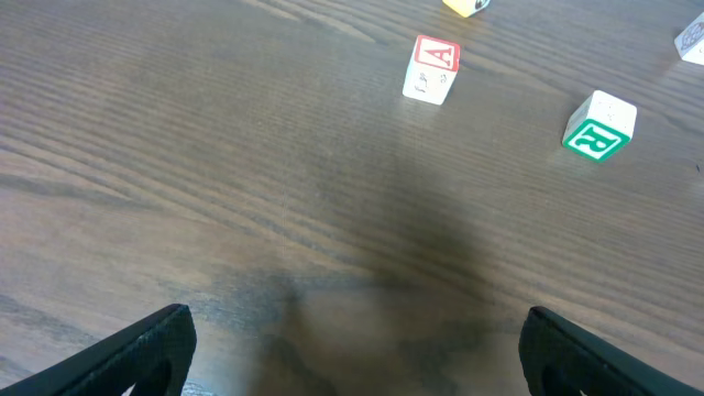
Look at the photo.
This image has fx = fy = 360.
Q1. Tell me how far into the scene the spot at (3, 226) sits, measured from the camera. [inches]
A1. Roughly 7.0 inches.

Q2. From the camera's point of view, is the spot at (462, 91) more than 5 inches away?
A2. Yes.

Q3. How far apart are the spot at (462, 91) and the spot at (443, 354) in real space, point to point in inches?
A3. Estimated: 7.3 inches.

Q4. Is the spot at (149, 202) at less than 3 inches from the camera?
A4. No.

Q5. Please tell me the depth of the spot at (629, 32) as seen from the camera. [inches]
A5. Depth: 13.2 inches.

Q6. What distance is the spot at (443, 354) from the camera at in inches?
A6. The camera is 6.9 inches from the spot at (443, 354).

Q7. Estimate the distance from the camera to the spot at (466, 259). [inches]
A7. 7.9 inches, roughly.

Q8. Report the point-to-point distance between the spot at (629, 32) and the spot at (3, 226). [inches]
A8. About 19.5 inches, straight-line.

